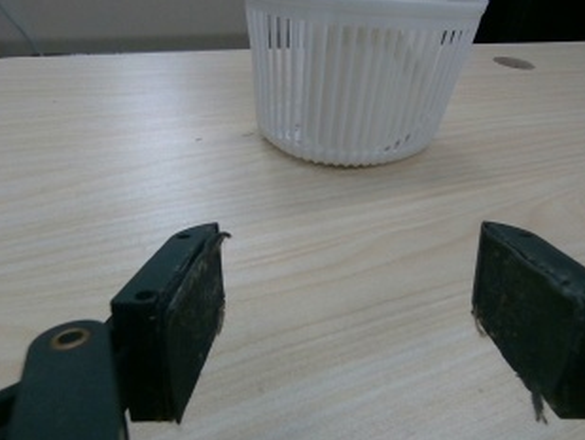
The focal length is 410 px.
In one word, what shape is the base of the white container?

Round

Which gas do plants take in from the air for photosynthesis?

Carbon dioxide

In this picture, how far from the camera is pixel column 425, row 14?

20.1cm

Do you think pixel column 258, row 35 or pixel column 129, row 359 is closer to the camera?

Pixel column 129, row 359

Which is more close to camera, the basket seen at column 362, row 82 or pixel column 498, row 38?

The basket seen at column 362, row 82

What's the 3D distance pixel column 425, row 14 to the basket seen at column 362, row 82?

4.4cm

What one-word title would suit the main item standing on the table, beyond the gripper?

Basket

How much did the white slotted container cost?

The photo doesn't show its price, so I can't tell.

